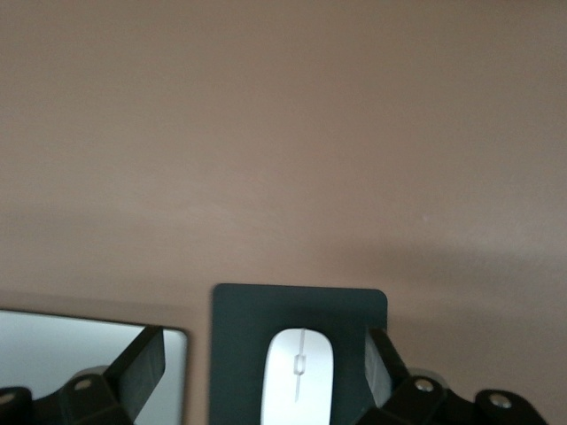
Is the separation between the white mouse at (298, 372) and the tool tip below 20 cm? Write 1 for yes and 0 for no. 1
